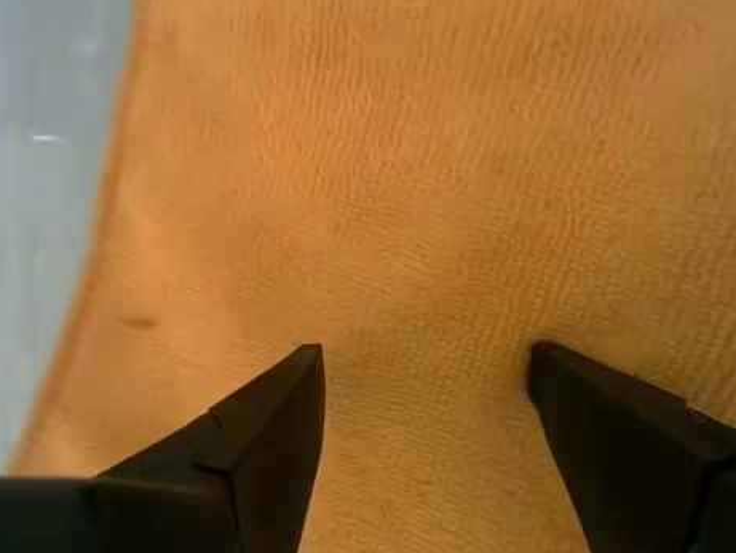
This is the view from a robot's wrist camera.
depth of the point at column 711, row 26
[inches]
Somewhere near 3.7 inches.
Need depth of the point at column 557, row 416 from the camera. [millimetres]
Around 93 millimetres.
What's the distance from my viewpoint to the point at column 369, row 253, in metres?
Maybe 0.116 metres.
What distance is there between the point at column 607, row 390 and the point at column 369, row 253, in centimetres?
It comes to 5.7 centimetres.
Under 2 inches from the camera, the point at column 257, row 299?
Nope
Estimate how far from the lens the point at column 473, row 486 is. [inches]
That's 4.5 inches.
